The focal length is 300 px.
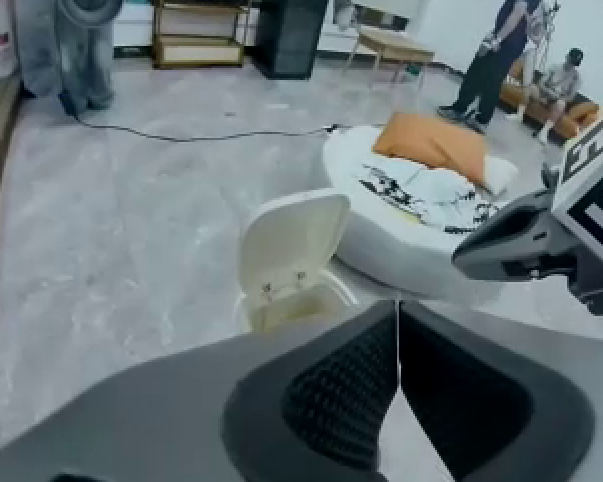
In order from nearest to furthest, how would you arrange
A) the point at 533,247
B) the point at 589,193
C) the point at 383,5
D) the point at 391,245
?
1. the point at 589,193
2. the point at 533,247
3. the point at 391,245
4. the point at 383,5

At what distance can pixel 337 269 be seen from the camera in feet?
3.729

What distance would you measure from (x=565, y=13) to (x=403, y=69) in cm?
235.1

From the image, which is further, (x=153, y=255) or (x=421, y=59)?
(x=421, y=59)

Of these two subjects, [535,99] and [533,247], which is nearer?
[533,247]

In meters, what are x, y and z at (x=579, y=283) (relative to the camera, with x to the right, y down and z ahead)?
(0.194, 0.044, 0.165)

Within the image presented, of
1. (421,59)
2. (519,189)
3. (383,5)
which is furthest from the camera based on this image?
(383,5)

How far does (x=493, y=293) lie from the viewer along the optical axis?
3.619 ft

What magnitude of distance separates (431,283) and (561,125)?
3.118 meters

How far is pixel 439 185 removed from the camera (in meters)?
1.107

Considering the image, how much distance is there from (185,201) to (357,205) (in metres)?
0.685

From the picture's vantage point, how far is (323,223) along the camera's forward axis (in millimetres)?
501

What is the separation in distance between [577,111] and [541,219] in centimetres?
383.3

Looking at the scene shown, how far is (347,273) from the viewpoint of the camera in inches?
44.46

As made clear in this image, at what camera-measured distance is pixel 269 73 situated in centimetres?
215.4

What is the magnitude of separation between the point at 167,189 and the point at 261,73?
1485mm

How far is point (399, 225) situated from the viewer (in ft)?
3.256

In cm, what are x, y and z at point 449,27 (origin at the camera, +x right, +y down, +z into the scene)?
(194.4, -297.4, 314.7)

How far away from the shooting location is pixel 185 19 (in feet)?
6.341

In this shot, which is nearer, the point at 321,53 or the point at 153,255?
the point at 153,255

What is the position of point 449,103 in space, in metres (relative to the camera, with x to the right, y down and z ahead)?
(1.535, -1.446, 2.701)

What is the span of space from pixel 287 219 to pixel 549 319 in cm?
128.8

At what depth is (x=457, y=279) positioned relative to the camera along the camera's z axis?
3.194ft
